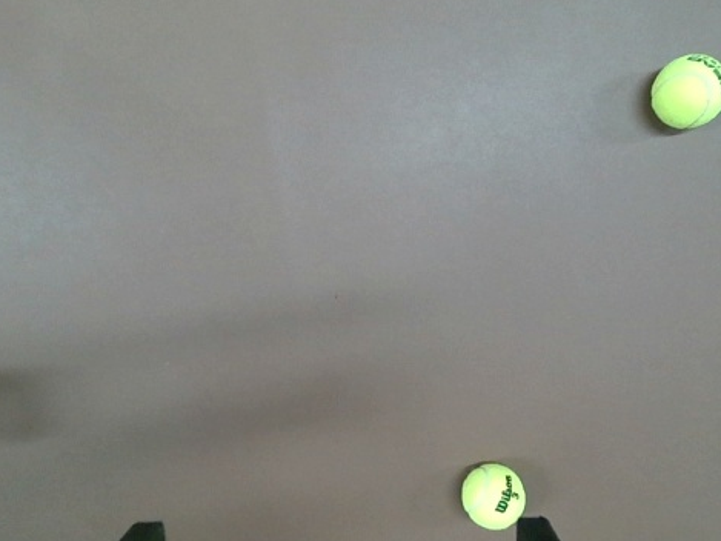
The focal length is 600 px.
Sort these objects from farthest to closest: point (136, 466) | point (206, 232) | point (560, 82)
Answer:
point (136, 466) > point (206, 232) > point (560, 82)

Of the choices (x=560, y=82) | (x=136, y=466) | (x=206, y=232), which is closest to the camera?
(x=560, y=82)

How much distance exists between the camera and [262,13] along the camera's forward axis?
24.10 inches

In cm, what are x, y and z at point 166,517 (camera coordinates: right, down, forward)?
(-22.9, 29.2, 69.1)

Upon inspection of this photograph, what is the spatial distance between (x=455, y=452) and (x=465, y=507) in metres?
0.070

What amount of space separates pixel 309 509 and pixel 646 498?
38.7 cm

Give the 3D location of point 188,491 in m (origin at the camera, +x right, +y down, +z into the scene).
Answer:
(-0.201, 0.258, 0.685)

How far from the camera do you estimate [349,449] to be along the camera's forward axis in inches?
26.17

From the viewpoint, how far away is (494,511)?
23.50 inches

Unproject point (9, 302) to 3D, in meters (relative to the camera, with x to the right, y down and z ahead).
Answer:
(-0.389, 0.036, 0.670)

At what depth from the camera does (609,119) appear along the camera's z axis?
0.601m

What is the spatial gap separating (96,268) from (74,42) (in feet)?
0.760

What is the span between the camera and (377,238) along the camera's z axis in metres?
0.632

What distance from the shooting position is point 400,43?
0.606 m

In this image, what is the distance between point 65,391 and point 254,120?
37.4cm

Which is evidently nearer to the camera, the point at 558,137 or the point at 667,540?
the point at 558,137

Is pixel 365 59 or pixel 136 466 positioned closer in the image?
pixel 365 59

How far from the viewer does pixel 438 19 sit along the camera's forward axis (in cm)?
60.1

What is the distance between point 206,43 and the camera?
620 millimetres

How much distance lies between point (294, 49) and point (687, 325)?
502 mm

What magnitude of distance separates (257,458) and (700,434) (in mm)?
500

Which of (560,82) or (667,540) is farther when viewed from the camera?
(667,540)

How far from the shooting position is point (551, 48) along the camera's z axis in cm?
59.7
